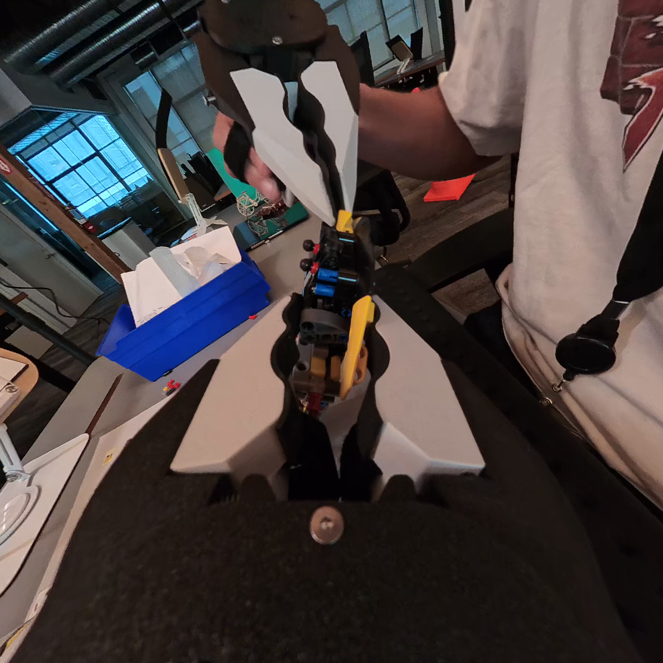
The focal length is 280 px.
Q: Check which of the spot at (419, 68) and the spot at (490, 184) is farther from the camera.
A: The spot at (419, 68).
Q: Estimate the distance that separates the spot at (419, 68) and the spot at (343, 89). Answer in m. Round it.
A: 3.9 m.
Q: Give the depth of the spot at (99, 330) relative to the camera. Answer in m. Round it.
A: 3.5 m.
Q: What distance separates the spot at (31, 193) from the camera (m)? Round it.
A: 3.2 m.
